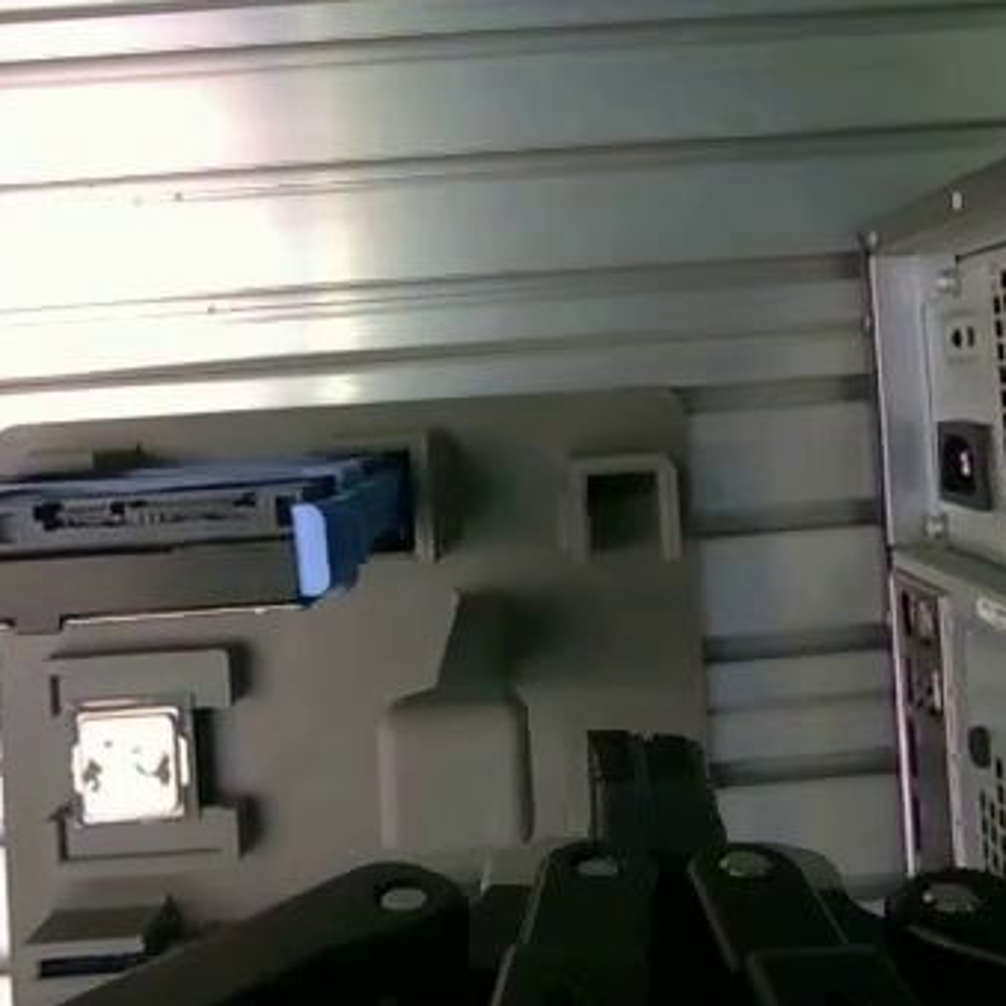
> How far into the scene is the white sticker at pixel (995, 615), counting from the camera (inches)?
11.2 inches
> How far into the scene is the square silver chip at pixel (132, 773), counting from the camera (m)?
0.346 meters
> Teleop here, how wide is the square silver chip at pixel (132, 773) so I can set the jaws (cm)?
3.4 centimeters
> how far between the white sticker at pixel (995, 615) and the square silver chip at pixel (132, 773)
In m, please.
0.249 meters
